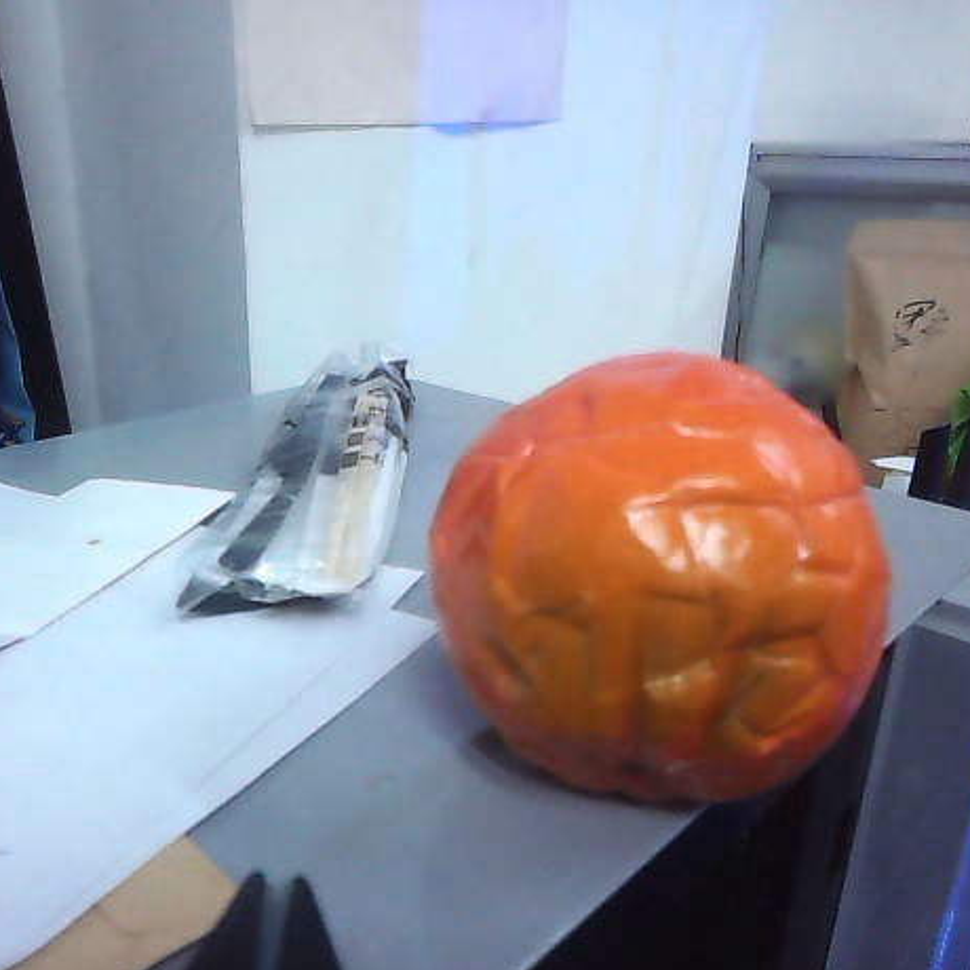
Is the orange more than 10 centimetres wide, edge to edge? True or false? False
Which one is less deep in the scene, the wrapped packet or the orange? The orange
